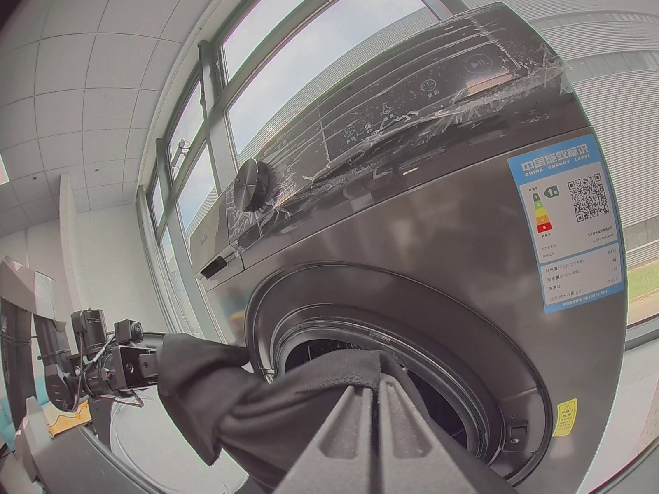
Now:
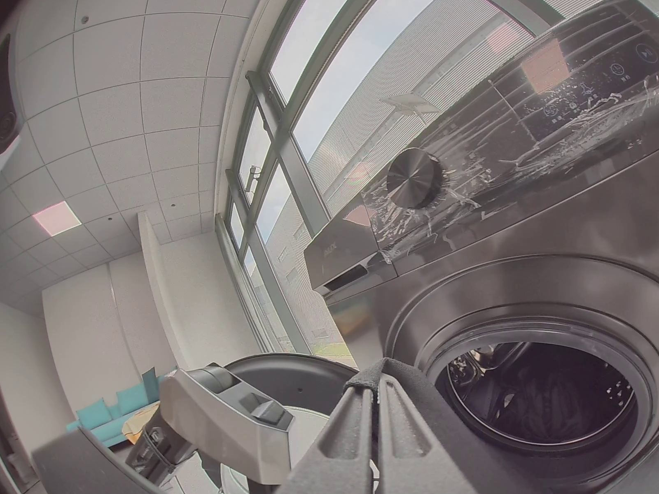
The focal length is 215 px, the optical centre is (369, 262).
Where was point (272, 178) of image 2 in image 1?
[199, 156]
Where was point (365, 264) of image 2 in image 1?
[223, 256]
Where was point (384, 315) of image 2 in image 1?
[243, 304]
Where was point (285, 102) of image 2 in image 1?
[227, 80]
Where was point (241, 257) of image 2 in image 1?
[159, 236]
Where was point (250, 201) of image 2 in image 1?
[175, 176]
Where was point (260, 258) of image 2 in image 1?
[177, 240]
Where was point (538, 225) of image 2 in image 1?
[332, 236]
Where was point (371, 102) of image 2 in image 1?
[305, 97]
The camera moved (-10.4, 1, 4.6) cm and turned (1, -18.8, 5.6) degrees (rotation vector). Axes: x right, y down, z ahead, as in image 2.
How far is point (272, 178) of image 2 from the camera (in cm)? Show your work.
In image 1: (199, 156)
Lens distortion: too large to triangulate
Depth ~ 185.8 cm
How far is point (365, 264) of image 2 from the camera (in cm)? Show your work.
In image 1: (223, 256)
Lens distortion: too large to triangulate
Depth ~ 28.1 cm
